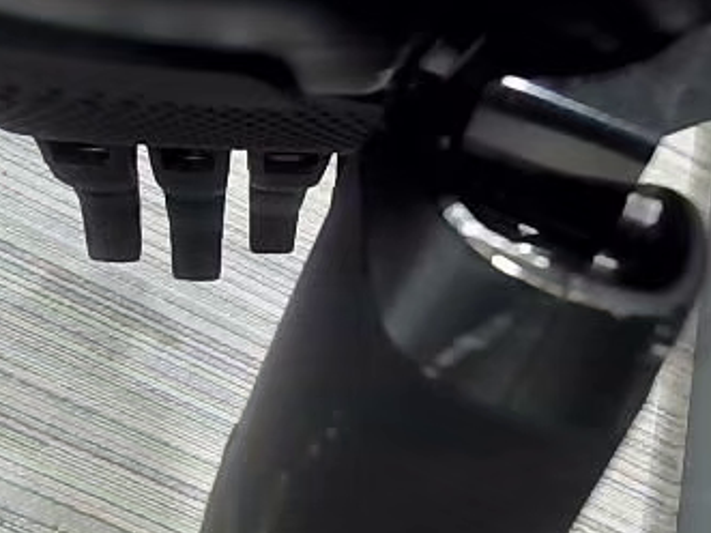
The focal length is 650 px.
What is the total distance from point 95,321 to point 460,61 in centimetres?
59.9

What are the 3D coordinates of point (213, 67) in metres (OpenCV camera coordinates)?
(-0.015, -0.020, 0.065)

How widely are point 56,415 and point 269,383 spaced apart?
1.823ft

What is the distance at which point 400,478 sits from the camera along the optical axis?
0.07 metres

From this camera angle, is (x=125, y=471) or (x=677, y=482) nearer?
(x=125, y=471)

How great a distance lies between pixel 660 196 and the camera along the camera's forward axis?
70mm

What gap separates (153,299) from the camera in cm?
62.8

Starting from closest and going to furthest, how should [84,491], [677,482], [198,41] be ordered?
1. [198,41]
2. [84,491]
3. [677,482]

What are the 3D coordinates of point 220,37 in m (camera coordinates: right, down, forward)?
(-0.013, -0.022, 0.062)

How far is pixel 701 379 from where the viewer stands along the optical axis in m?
0.81

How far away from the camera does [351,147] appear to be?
80mm

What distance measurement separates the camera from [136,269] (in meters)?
0.63

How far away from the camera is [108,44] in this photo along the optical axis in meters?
0.06

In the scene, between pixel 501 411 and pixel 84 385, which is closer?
pixel 501 411

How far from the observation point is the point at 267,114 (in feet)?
0.25

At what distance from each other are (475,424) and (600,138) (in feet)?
0.10

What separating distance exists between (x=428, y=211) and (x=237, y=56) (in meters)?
0.03

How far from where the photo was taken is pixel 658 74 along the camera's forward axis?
6.6 cm

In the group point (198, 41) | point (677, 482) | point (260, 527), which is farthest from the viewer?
point (677, 482)

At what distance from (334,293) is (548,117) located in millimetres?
30

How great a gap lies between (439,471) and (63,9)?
2.38 inches

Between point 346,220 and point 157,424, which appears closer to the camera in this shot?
point 346,220

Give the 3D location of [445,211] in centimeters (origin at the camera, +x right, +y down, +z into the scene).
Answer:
(0.9, -0.5, 6.6)
